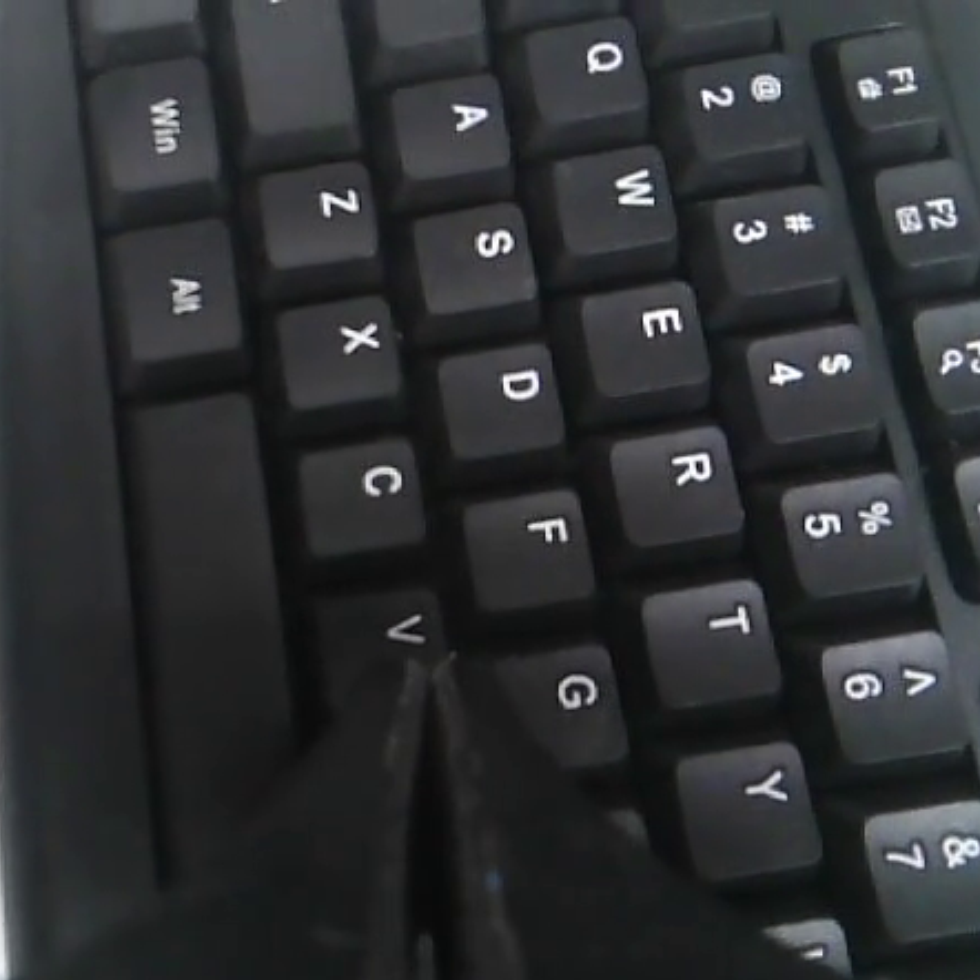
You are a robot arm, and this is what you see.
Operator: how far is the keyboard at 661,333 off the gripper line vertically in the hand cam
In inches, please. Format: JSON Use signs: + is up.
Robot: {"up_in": 1.7}
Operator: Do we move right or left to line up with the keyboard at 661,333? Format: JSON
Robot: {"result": "right"}
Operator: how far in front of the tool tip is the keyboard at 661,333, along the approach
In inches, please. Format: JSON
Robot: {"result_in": 1.4}
